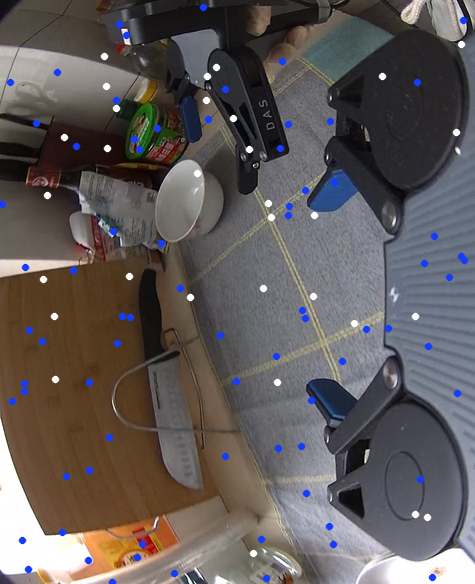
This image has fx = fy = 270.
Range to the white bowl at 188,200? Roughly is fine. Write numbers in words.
thirty-seven centimetres
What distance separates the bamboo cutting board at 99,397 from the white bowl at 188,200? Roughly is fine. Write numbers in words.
twenty-nine centimetres
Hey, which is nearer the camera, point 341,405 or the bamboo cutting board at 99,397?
point 341,405
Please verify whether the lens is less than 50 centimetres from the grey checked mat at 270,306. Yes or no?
yes
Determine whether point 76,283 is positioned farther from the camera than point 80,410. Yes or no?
yes
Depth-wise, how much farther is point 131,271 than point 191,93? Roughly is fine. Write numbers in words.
seventeen centimetres
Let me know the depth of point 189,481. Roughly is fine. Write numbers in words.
twenty-eight centimetres
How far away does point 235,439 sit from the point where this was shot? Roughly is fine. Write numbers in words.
thirty-four centimetres
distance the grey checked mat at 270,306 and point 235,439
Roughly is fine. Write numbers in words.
twenty centimetres
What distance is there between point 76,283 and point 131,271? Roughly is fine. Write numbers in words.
eight centimetres
